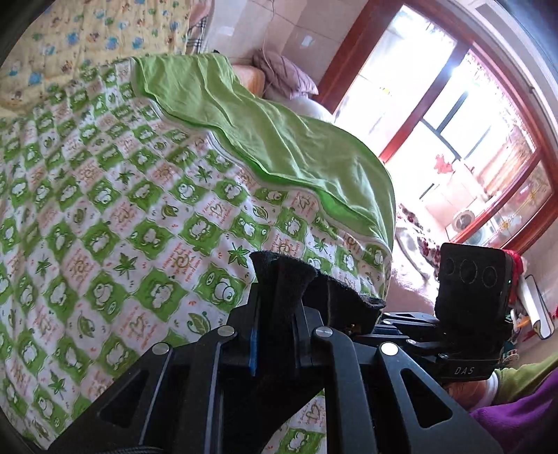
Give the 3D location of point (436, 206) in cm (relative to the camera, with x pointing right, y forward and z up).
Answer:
(270.0, 282.3, 46.9)

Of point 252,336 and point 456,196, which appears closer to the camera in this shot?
point 252,336

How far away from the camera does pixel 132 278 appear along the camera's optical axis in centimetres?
17.6

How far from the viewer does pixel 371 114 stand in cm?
157.9

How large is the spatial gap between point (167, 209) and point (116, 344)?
16.3 cm

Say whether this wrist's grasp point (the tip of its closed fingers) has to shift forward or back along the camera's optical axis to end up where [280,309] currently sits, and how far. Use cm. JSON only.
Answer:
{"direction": "back", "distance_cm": 3.7}

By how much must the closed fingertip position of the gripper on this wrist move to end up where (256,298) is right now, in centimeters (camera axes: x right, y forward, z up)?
(-0.9, -2.6, 0.3)

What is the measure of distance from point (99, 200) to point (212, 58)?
0.529 metres

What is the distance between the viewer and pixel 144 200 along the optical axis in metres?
0.225

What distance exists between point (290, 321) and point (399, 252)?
1.235 meters

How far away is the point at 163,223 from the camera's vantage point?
22.0 cm

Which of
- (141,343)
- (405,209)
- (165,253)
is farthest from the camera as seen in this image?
(405,209)

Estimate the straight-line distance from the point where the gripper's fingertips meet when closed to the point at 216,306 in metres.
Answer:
0.090

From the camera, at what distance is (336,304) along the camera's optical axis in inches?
5.43

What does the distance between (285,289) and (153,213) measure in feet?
0.654

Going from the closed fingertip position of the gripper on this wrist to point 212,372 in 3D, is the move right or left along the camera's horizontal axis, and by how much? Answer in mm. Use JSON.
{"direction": "left", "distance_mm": 20}

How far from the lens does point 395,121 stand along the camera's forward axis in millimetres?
1513

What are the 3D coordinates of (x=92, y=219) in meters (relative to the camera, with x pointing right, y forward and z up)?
(-0.212, 0.184, 0.018)

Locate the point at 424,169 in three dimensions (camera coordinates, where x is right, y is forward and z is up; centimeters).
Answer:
(225.2, 254.6, 98.3)

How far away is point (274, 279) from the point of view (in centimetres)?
10.3

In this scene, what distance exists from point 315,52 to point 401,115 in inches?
35.91

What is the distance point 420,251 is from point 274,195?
1.249 meters

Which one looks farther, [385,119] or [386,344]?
[385,119]

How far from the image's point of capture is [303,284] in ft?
0.313

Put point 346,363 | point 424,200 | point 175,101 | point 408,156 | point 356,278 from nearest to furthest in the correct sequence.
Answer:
point 346,363 → point 356,278 → point 175,101 → point 408,156 → point 424,200

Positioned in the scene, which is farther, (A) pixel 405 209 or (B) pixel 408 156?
(B) pixel 408 156

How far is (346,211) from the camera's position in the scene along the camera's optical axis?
33.5 centimetres
